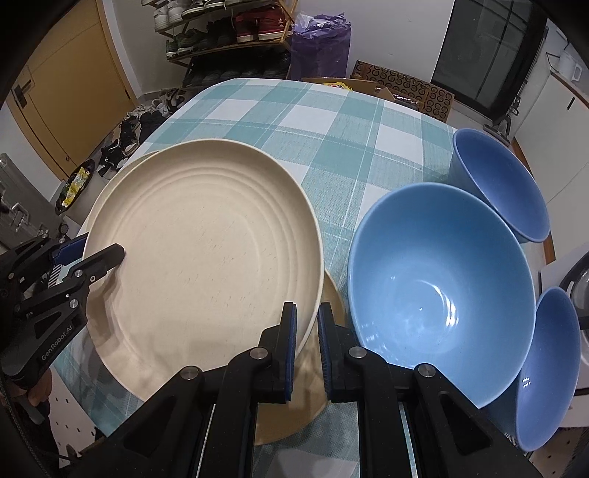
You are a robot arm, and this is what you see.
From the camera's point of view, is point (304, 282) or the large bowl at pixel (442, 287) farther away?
The large bowl at pixel (442, 287), by depth.
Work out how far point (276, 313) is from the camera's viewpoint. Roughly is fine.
About 14 cm from the camera.
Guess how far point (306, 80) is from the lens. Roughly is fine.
It's 67 cm away.
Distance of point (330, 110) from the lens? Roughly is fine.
33 cm from the camera.
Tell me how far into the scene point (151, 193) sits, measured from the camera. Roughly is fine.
It's roughly 16 cm from the lens.
